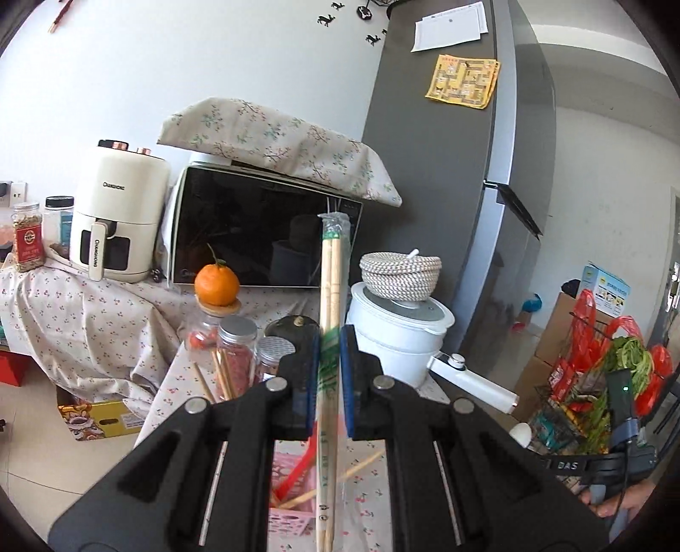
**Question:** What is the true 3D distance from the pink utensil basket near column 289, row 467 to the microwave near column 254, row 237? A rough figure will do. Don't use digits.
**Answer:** four hundred forty-seven millimetres

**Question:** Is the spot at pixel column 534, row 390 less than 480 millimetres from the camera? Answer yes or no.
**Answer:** no

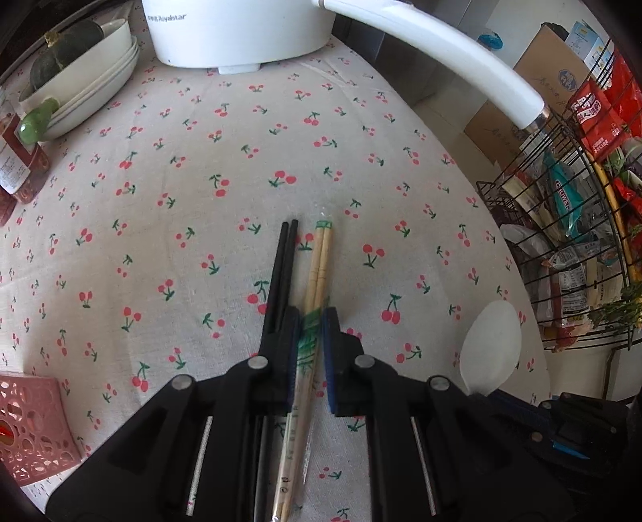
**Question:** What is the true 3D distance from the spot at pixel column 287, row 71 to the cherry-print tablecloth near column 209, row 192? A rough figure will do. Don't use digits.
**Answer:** one hundred fifty-nine millimetres

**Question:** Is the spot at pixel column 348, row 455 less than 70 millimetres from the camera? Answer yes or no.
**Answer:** no

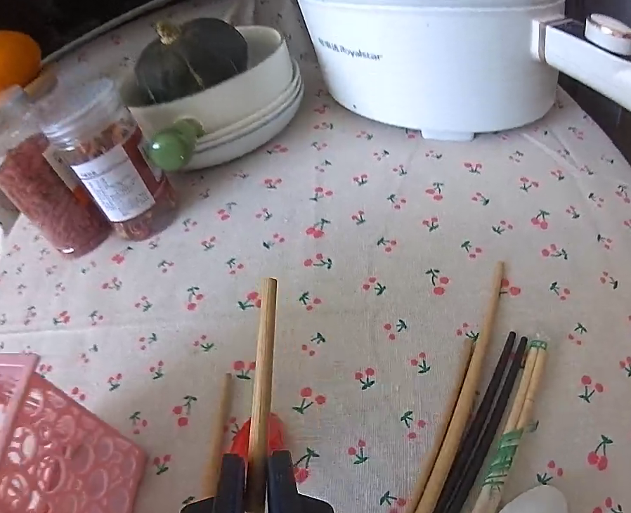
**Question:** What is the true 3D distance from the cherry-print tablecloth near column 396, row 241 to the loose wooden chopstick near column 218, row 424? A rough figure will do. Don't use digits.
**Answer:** one hundred fifty-two millimetres

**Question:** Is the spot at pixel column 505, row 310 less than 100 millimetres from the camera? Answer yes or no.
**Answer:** no

